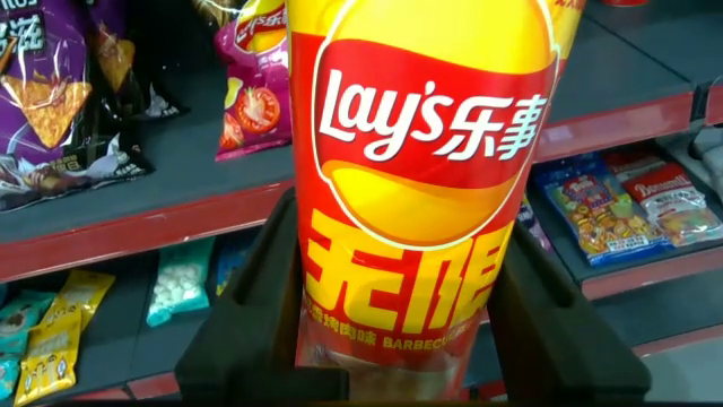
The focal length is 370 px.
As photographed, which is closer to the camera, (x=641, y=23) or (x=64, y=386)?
(x=641, y=23)

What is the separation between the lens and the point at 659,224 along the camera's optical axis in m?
0.745

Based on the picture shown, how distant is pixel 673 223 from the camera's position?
0.743 metres

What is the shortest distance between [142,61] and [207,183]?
220mm

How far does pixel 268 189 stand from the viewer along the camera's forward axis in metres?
0.370

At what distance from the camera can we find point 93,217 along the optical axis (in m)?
0.380

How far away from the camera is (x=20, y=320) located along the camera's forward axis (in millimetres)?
772

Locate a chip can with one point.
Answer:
[419,158]

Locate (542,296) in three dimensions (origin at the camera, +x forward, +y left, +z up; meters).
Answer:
(0.094, -0.046, -0.022)

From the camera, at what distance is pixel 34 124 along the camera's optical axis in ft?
1.212

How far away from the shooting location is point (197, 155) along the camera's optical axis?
16.76 inches

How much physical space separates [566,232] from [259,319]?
82.5cm

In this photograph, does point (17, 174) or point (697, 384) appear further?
point (697, 384)

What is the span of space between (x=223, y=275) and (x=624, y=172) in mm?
914

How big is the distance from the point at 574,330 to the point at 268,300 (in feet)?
0.238

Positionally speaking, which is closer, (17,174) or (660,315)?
(17,174)

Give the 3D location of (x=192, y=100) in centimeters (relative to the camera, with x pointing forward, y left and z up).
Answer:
(51.2, 24.2, 15.3)

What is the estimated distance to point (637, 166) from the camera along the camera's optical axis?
83.3cm
